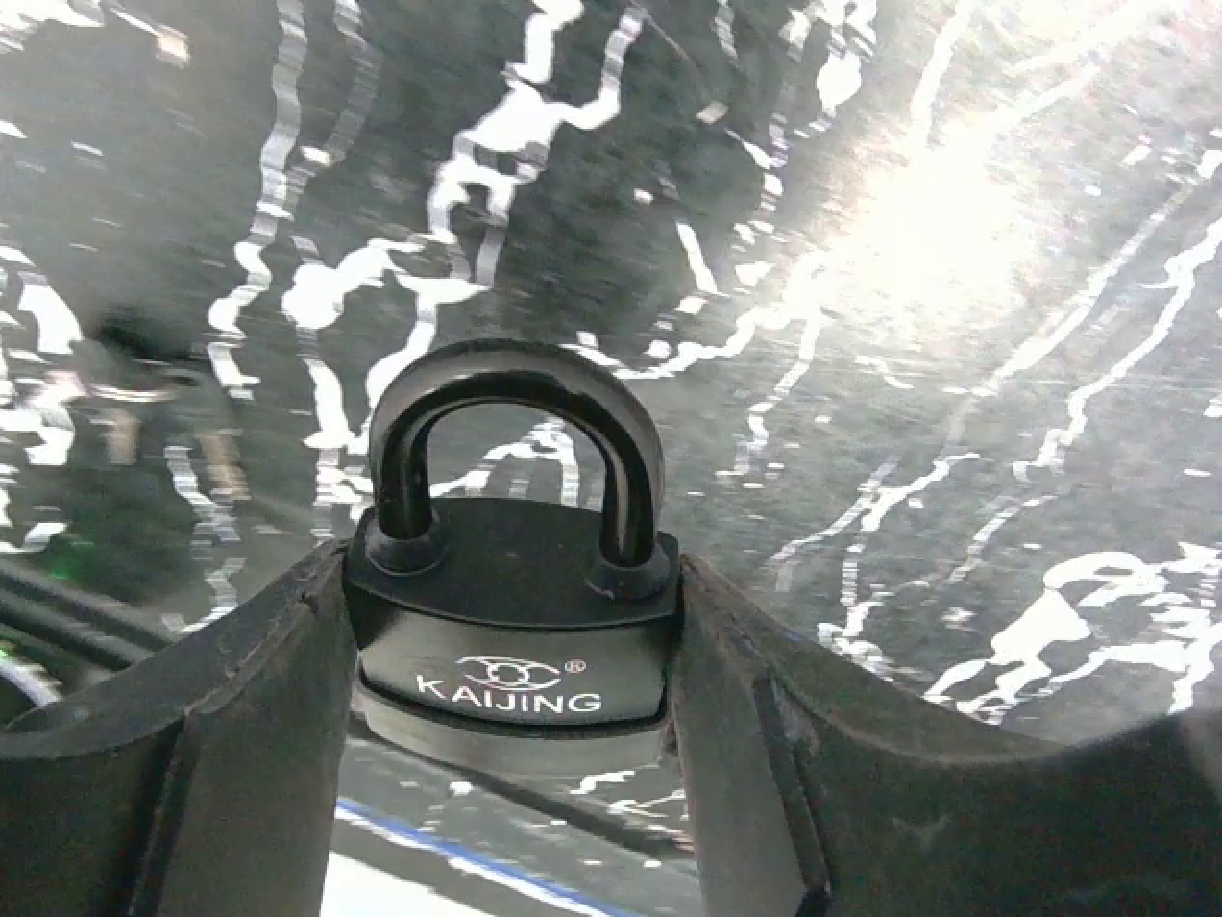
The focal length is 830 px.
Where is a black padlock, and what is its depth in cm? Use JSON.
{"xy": [513, 594], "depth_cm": 12.8}
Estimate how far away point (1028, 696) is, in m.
0.253
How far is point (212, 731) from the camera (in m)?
0.076
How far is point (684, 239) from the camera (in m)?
0.183
